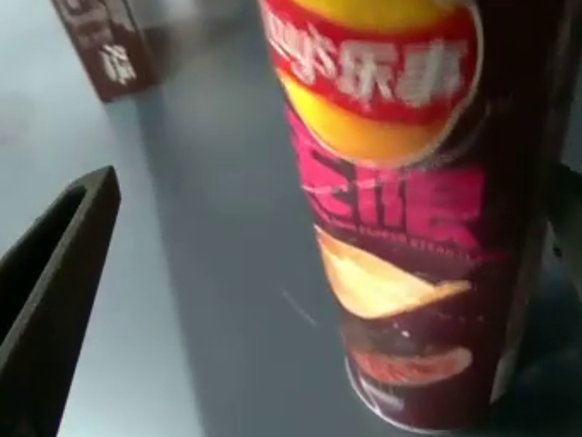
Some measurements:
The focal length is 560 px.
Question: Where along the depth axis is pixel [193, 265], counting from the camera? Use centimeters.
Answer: The depth is 27.3 cm.

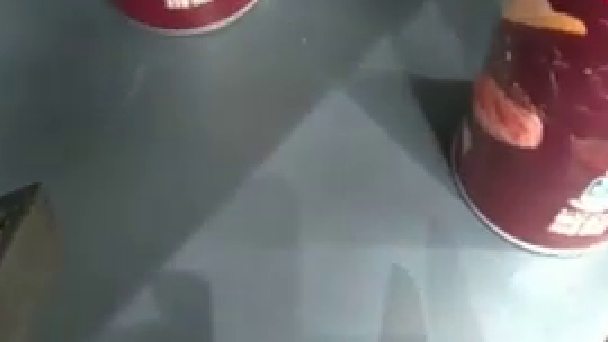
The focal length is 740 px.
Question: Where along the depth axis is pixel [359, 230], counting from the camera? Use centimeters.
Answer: The depth is 22.0 cm.

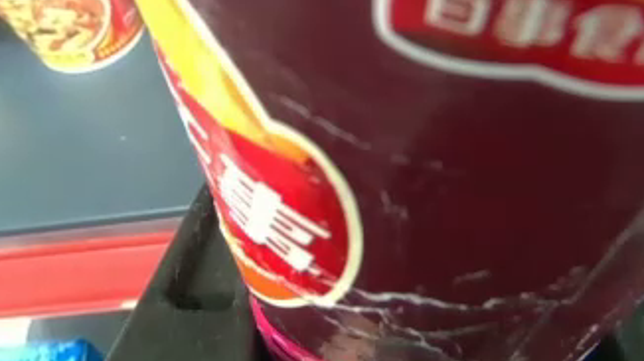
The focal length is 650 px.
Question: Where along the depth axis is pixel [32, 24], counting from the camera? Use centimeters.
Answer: The depth is 33.8 cm.

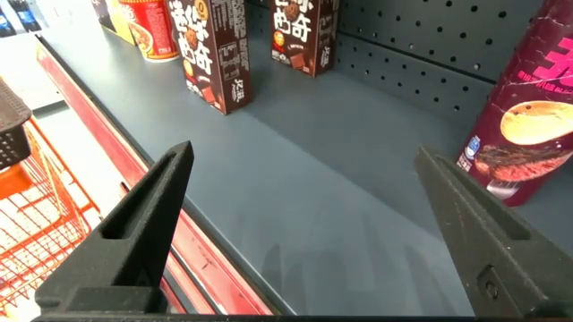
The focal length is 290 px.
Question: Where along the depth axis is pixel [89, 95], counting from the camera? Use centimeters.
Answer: The depth is 36.3 cm.

